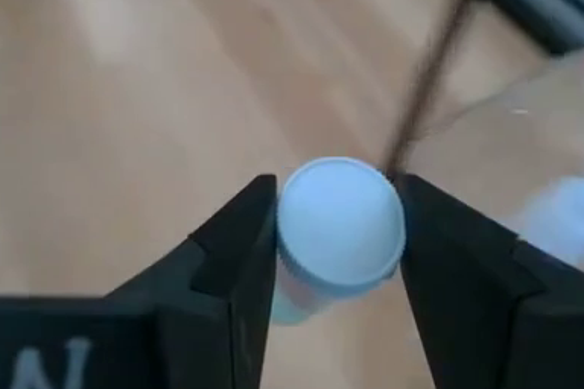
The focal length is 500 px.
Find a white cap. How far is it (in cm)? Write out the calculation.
Pixel: (339, 207)
Edge pixels: (341, 158), (341, 295)
Span in pixels = 295 - 158 = 137 px
Actual span ≈ 2.7 cm
Depth = focal length · actual span / span in pixels = 500 · 2.7 / 137 = 9.9 cm
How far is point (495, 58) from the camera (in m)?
0.417
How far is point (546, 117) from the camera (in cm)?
32.7
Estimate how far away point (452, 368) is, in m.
0.079
